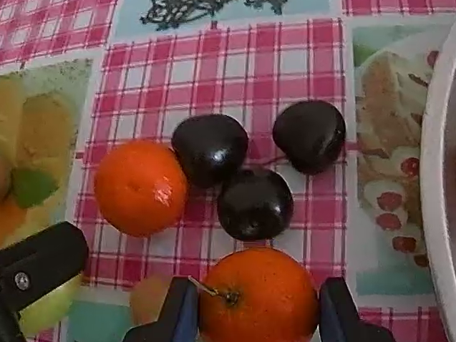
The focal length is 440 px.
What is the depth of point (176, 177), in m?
0.158
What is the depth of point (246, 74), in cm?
18.9
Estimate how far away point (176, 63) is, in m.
0.200
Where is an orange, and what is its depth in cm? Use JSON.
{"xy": [142, 184], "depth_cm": 15.4}
